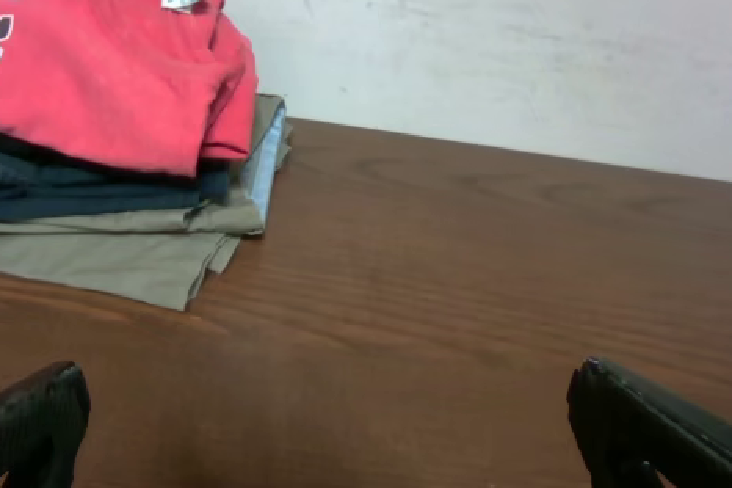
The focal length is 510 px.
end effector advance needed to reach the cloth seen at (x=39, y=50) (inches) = 10.7
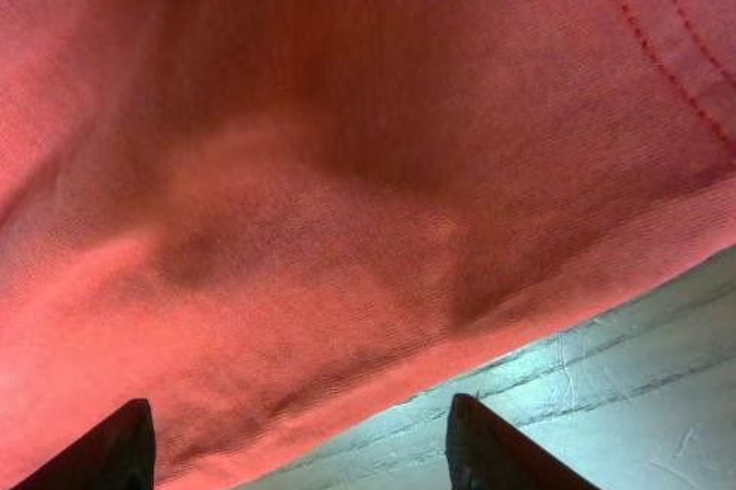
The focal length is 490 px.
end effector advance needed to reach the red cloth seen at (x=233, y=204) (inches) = 1.7
